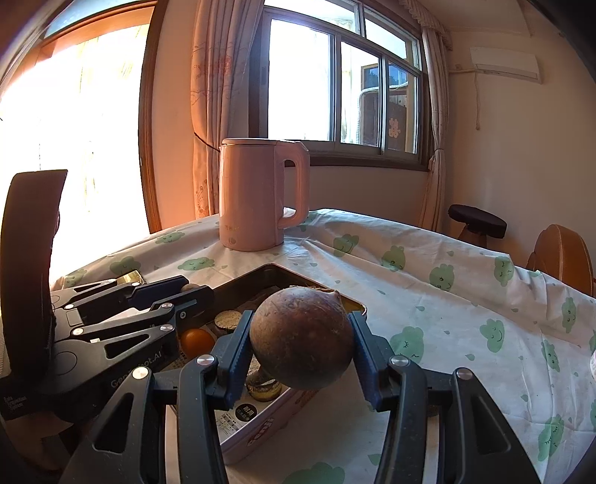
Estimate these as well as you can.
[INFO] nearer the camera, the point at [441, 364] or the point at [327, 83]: point at [441, 364]
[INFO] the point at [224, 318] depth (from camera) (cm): 22.6
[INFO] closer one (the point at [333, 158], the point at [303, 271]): point at [303, 271]
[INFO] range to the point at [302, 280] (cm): 27.8
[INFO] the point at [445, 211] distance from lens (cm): 210.7
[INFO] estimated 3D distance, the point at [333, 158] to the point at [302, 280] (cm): 125.4
